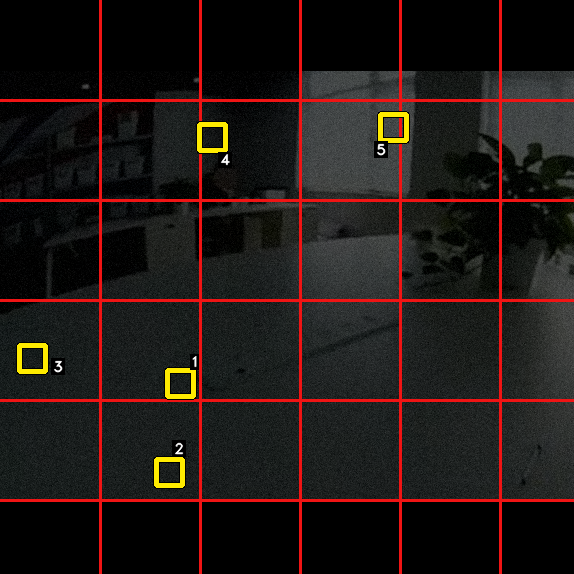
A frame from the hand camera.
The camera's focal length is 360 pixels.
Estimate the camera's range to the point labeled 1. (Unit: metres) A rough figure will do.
0.35
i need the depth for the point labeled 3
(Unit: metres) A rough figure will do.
0.42
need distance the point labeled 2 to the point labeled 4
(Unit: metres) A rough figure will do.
5.65
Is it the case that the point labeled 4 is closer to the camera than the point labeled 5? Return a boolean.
False
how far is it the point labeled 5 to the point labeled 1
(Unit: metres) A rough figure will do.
3.35
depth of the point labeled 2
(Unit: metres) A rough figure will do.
0.23
